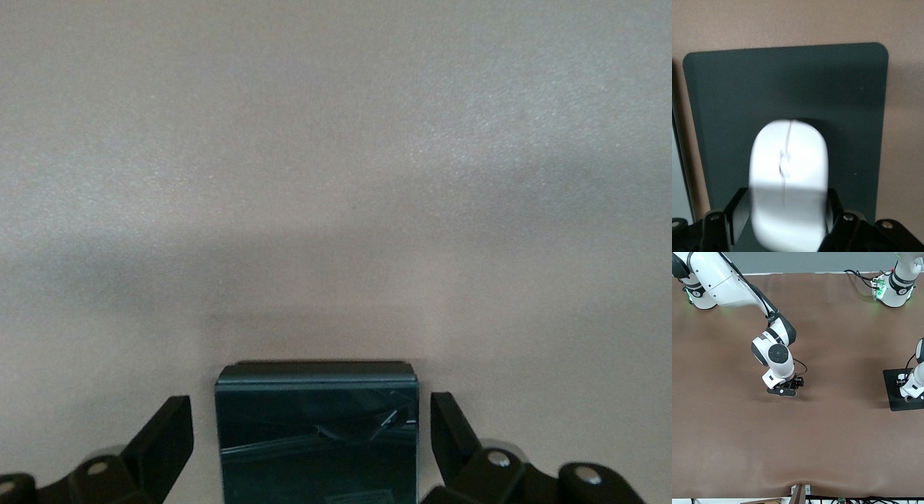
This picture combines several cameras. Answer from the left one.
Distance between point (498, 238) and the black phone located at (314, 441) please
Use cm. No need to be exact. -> 10
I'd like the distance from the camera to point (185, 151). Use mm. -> 147
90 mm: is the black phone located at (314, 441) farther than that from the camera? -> Yes
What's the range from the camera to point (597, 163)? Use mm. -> 144
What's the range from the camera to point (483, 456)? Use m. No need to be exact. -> 0.10
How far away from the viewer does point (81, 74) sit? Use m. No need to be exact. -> 0.14
